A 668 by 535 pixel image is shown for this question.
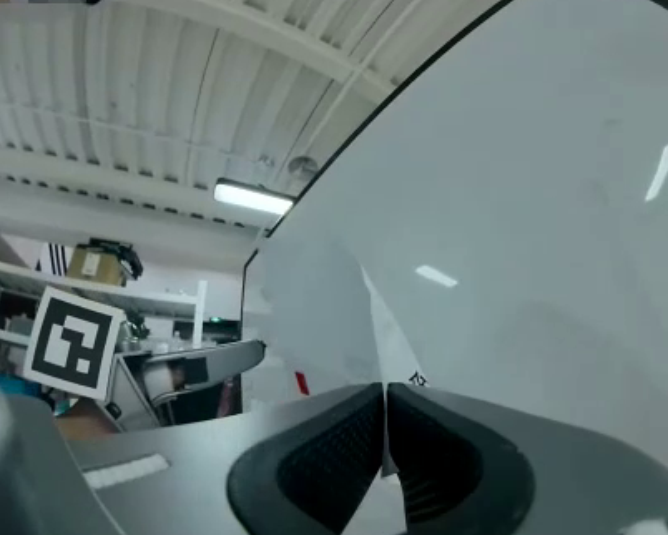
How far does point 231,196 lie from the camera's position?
1.675 m

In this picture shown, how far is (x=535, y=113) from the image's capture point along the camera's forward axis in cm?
17.2

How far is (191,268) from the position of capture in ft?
8.611

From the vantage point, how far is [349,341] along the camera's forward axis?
35.8 centimetres

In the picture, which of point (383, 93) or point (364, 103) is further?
point (364, 103)

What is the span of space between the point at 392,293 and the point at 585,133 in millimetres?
265

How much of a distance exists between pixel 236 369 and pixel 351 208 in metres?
0.304

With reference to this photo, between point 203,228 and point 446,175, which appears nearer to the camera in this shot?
point 446,175

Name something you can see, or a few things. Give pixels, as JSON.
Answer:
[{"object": "paper", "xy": [391, 343]}]

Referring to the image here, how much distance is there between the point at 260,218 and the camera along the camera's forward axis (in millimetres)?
2606

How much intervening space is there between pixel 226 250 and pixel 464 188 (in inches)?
107.64

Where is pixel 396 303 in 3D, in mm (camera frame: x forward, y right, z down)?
(294, 74, 44)

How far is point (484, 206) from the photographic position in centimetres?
21.3

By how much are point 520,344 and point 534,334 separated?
1.4 centimetres

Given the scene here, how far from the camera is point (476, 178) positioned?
8.88 inches

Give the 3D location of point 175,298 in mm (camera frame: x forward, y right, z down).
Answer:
(1640, -1093, 208)

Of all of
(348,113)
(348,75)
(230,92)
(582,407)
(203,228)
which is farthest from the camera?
(203,228)

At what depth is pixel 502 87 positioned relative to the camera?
8.08 inches
